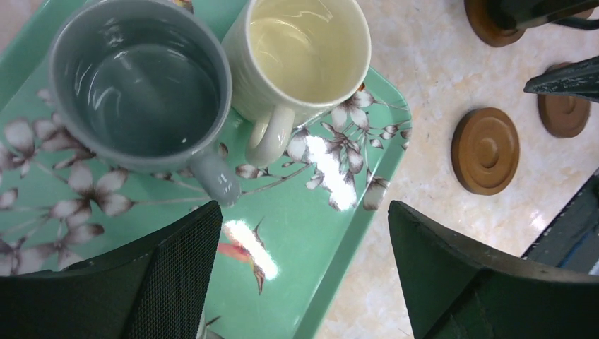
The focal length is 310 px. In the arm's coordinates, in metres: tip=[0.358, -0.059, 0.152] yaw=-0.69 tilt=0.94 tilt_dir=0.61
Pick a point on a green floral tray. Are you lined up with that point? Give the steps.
Green floral tray: at (80, 206)
Spot straight below the gripper: (253, 194)
Error right in the image: about -0.129 m
Error up in the image: about -0.007 m
Image right, in the arm's axes = (cos(yaw), sin(yaw)) = (cos(-0.69), sin(-0.69)) = (0.771, -0.637)
Image up, in the arm's axes = (-sin(yaw), cos(yaw)) = (0.637, 0.771)
Move = error right * image right + error up * image up = -0.129 * (0.771, -0.637) + (-0.007) * (0.637, 0.771) = (-0.104, 0.077) m
Goal = tip + move = (0.358, -0.059) + (-0.104, 0.077) = (0.254, 0.018) m
Length of the move = sqrt((-0.104)^2 + 0.077^2) = 0.129 m
Lined up (within 0.02 m)? 0.129 >= 0.02, so no
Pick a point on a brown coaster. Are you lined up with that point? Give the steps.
Brown coaster: at (485, 144)
Spot straight below the gripper: (253, 194)
Error right in the image: about 0.291 m
Error up in the image: about 0.057 m
Image right, in the arm's axes = (cos(yaw), sin(yaw)) = (cos(-0.69), sin(-0.69)) = (0.771, -0.637)
Image up, in the arm's axes = (-sin(yaw), cos(yaw)) = (0.637, 0.771)
Move = error right * image right + error up * image up = 0.291 * (0.771, -0.637) + 0.057 * (0.637, 0.771) = (0.261, -0.141) m
Goal = tip + move = (0.358, -0.059) + (0.261, -0.141) = (0.619, -0.200) m
Length of the move = sqrt(0.261^2 + (-0.141)^2) = 0.297 m
Lined up (within 0.02 m)? 0.297 >= 0.02, so no
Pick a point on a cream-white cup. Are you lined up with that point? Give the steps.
Cream-white cup: at (296, 42)
Spot straight below the gripper: (253, 194)
Error right in the image: about 0.034 m
Error up in the image: about 0.137 m
Image right, in the arm's axes = (cos(yaw), sin(yaw)) = (cos(-0.69), sin(-0.69)) = (0.771, -0.637)
Image up, in the arm's axes = (-sin(yaw), cos(yaw)) = (0.637, 0.771)
Move = error right * image right + error up * image up = 0.034 * (0.771, -0.637) + 0.137 * (0.637, 0.771) = (0.113, 0.084) m
Goal = tip + move = (0.358, -0.059) + (0.113, 0.084) = (0.471, 0.025) m
Length of the move = sqrt(0.113^2 + 0.084^2) = 0.141 m
Lined up (within 0.02 m)? 0.141 >= 0.02, so no
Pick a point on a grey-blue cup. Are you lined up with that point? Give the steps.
Grey-blue cup: at (142, 86)
Spot straight below the gripper: (253, 194)
Error right in the image: about -0.089 m
Error up in the image: about 0.085 m
Image right, in the arm's axes = (cos(yaw), sin(yaw)) = (cos(-0.69), sin(-0.69)) = (0.771, -0.637)
Image up, in the arm's axes = (-sin(yaw), cos(yaw)) = (0.637, 0.771)
Move = error right * image right + error up * image up = -0.089 * (0.771, -0.637) + 0.085 * (0.637, 0.771) = (-0.014, 0.122) m
Goal = tip + move = (0.358, -0.059) + (-0.014, 0.122) = (0.344, 0.063) m
Length of the move = sqrt((-0.014)^2 + 0.122^2) = 0.123 m
Lined up (within 0.02 m)? 0.123 >= 0.02, so no
